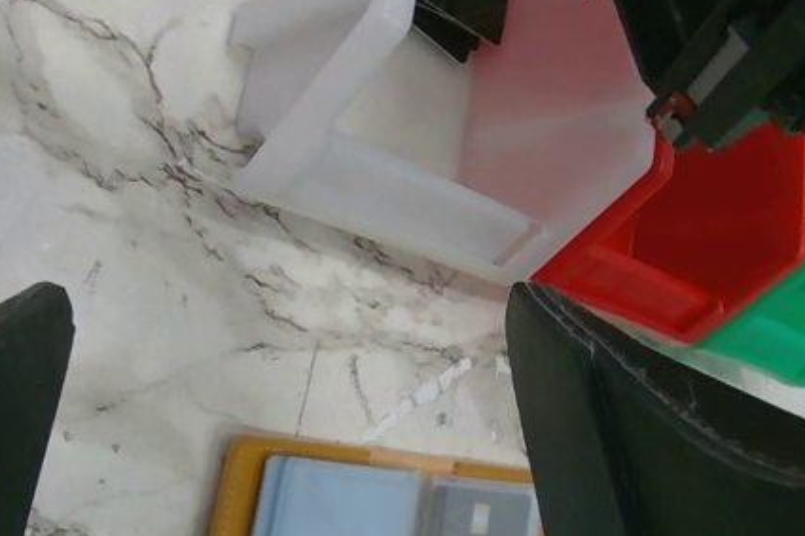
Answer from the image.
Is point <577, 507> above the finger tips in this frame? no
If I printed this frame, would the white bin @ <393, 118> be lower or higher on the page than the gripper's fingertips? higher
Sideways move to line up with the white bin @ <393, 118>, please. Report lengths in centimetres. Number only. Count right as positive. 3.1
